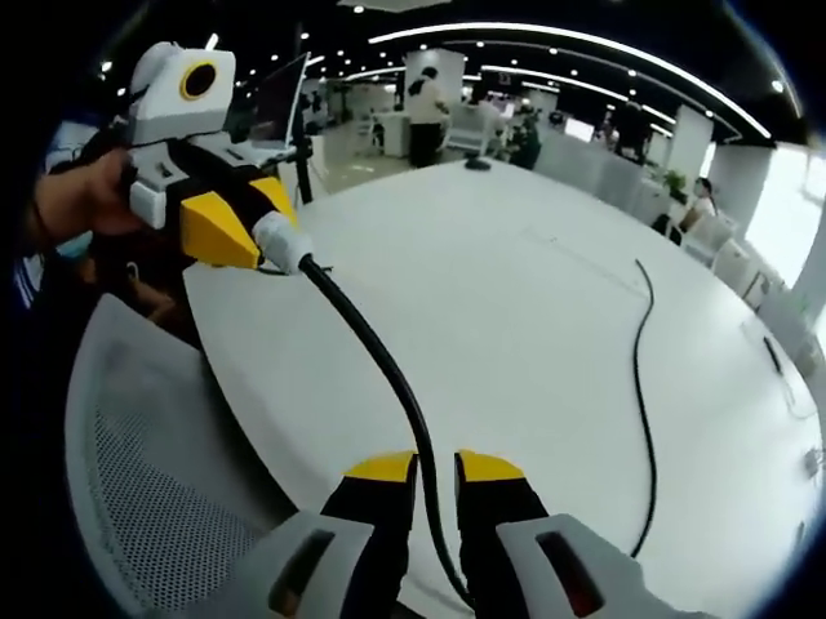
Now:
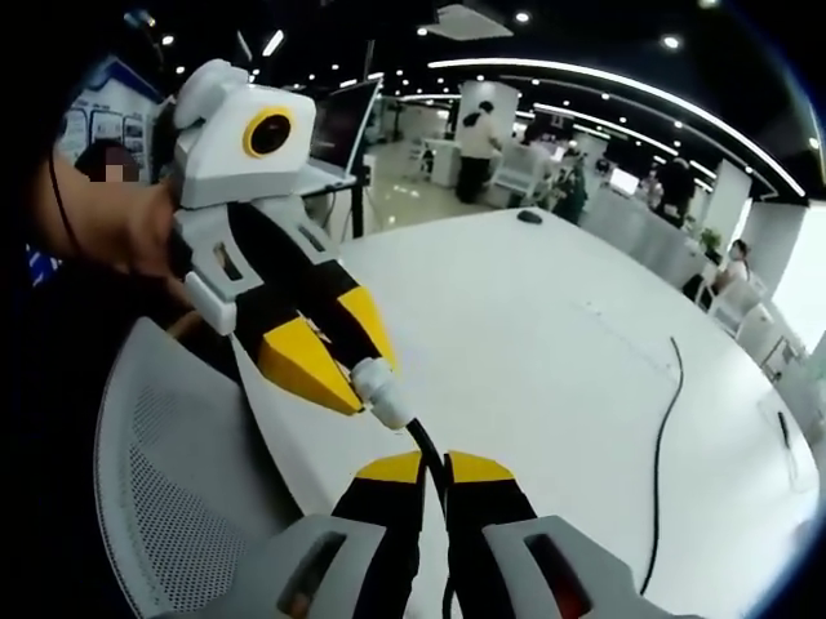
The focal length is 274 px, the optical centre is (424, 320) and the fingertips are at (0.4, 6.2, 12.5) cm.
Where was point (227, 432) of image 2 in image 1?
[193, 404]
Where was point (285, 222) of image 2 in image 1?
[214, 147]
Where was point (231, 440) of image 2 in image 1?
[198, 413]
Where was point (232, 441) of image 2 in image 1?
[200, 414]
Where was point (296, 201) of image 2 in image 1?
[223, 135]
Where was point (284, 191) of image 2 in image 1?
[214, 128]
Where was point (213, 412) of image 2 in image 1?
[175, 381]
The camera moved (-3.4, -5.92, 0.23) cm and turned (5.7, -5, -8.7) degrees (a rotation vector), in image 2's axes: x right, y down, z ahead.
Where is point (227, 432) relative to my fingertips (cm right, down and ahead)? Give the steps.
In image 1: (193, 404)
Lens distortion: too large to triangulate
Depth by eye ≈ 22.6 cm
Right of the camera ≈ -21.8 cm
Down from the camera ≈ 12.4 cm
From the fingertips = (right, down, depth) − fingertips = (-21.8, 12.4, 22.6) − (0.4, 6.2, 12.5) = (-22.2, 6.2, 10.1) cm
Between the fingers? no
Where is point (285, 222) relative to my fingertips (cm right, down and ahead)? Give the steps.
In image 1: (214, 147)
Lens distortion: too large to triangulate
Depth by eye ≈ 13.1 cm
Right of the camera ≈ -7.7 cm
Down from the camera ≈ -5.5 cm
From the fingertips = (right, down, depth) − fingertips = (-7.7, -5.5, 13.1) − (0.4, 6.2, 12.5) = (-8.1, -11.7, 0.6) cm
Between the fingers? no
